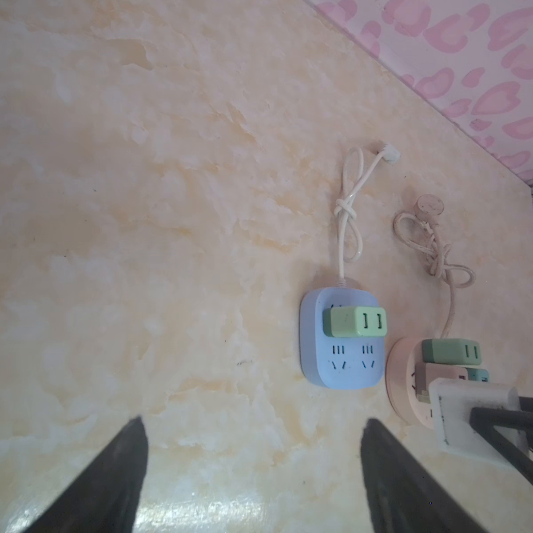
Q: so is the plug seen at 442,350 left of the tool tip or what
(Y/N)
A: N
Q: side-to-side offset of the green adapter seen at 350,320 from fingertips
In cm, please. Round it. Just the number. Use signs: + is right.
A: 9
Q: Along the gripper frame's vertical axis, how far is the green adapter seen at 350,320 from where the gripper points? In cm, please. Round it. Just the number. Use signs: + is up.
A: -8
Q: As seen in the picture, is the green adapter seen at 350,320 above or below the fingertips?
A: above
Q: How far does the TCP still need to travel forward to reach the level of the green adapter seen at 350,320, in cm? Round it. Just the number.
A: 16
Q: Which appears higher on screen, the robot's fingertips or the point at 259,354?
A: the point at 259,354
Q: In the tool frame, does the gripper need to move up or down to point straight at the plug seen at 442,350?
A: down
